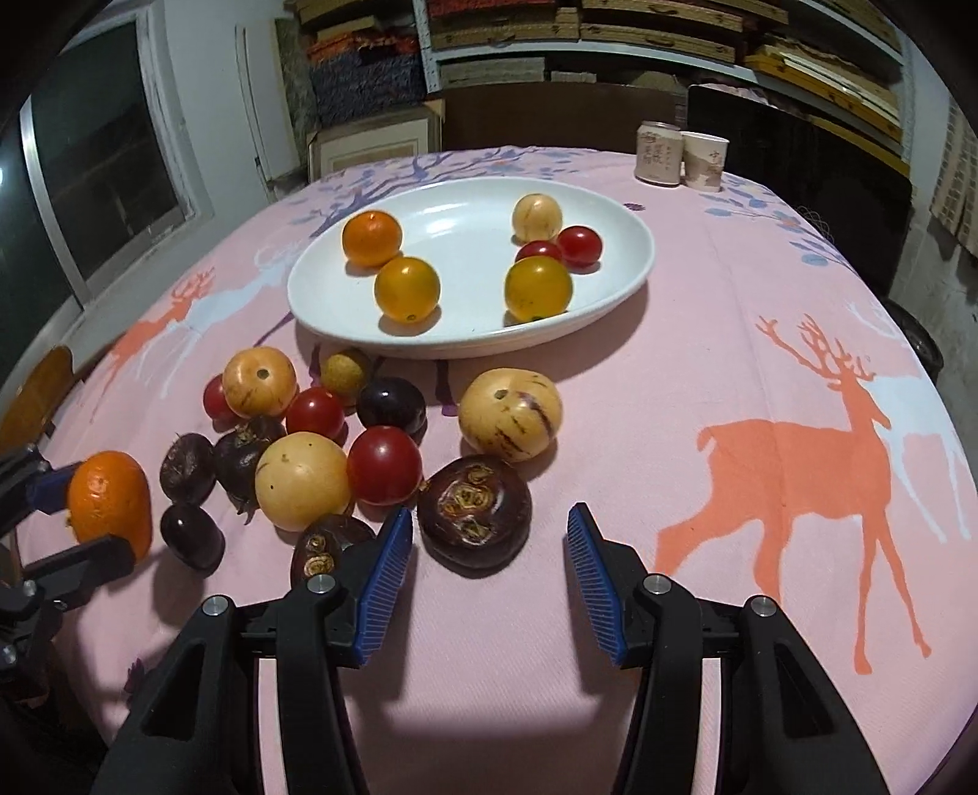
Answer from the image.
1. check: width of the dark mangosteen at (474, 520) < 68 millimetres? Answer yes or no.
yes
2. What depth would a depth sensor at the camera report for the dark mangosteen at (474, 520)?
121 millimetres
